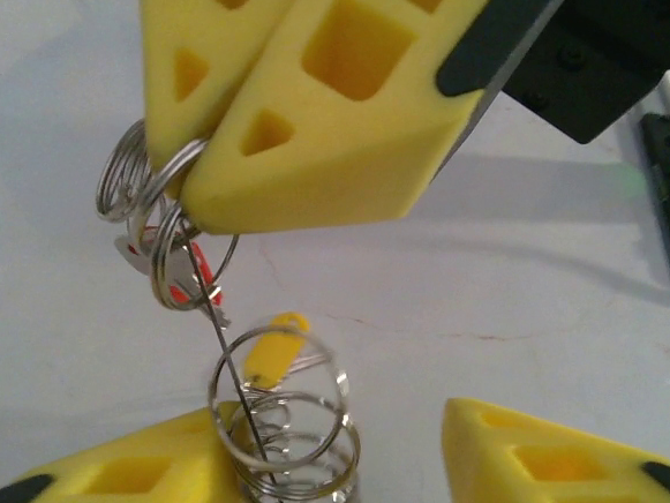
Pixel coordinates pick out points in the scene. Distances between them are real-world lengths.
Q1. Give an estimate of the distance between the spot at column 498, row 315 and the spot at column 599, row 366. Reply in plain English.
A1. The spot at column 498, row 315 and the spot at column 599, row 366 are 6 cm apart.

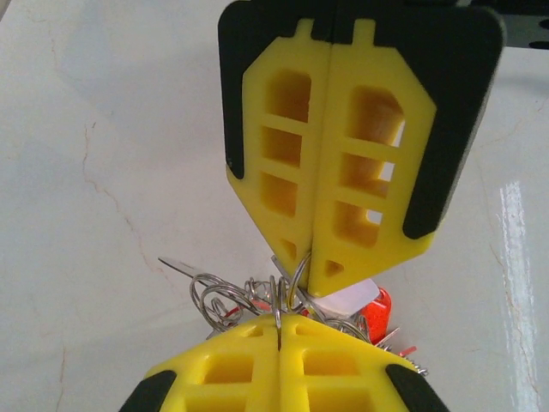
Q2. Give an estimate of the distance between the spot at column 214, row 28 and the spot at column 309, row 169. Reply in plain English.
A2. The spot at column 214, row 28 and the spot at column 309, row 169 are 37 cm apart.

